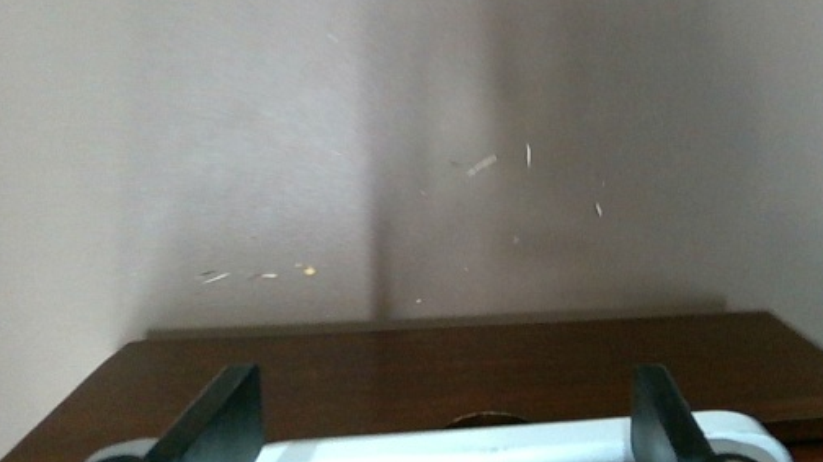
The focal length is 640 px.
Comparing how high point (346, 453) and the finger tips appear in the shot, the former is lower.
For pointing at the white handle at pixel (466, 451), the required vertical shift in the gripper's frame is down.
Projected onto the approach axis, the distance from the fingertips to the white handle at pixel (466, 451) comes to 2 cm.
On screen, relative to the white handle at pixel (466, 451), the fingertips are higher.
